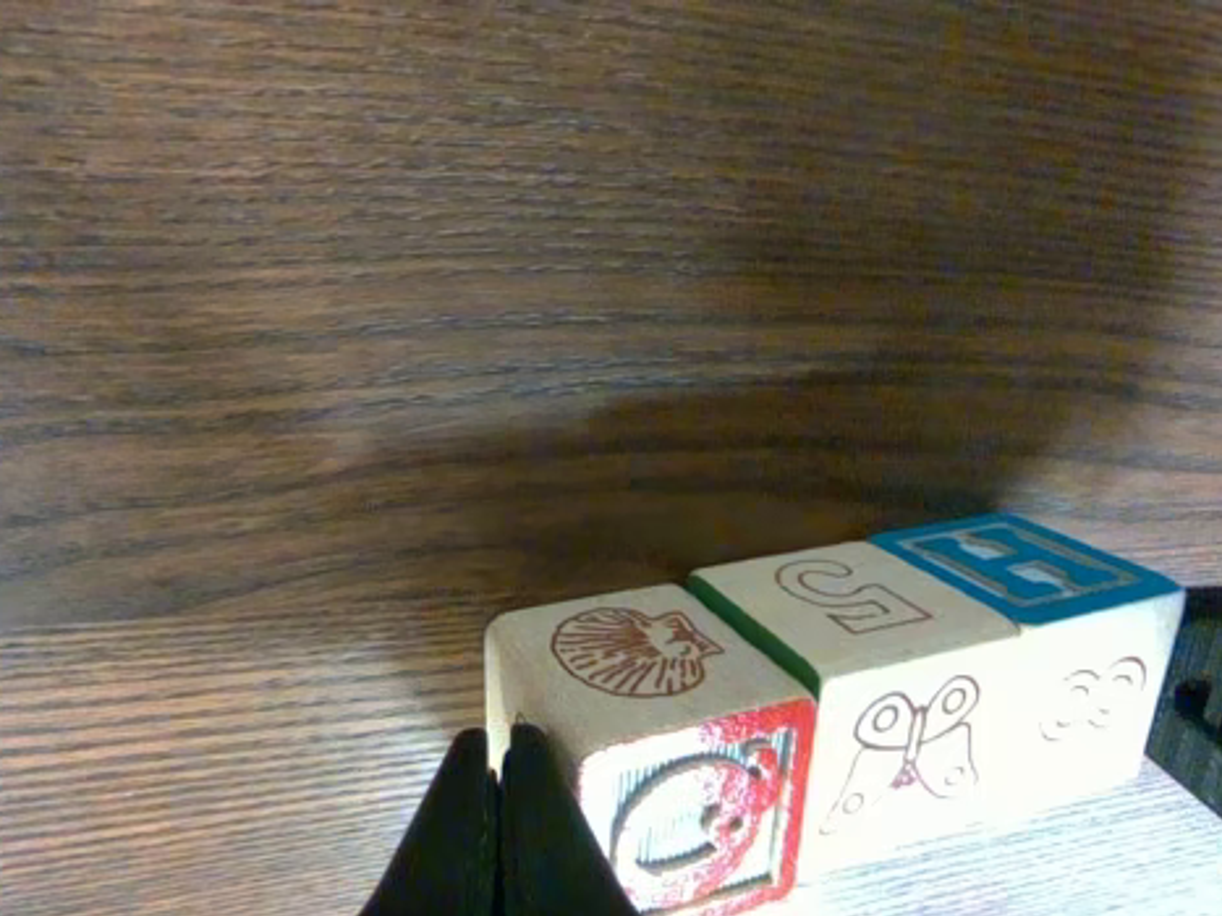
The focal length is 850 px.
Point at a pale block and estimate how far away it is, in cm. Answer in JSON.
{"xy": [671, 715], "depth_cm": 9.1}
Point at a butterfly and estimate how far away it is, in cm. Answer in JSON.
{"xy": [914, 736], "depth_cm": 10.4}
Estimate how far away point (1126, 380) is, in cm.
14.2
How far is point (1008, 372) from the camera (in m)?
0.132
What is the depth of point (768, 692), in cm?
9.5
